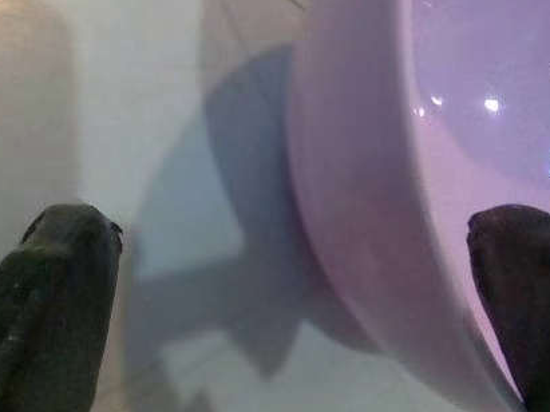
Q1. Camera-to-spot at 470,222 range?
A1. 0.101 metres.

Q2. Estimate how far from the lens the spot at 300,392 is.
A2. 0.131 metres.

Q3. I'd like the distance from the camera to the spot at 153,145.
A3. 0.118 metres.

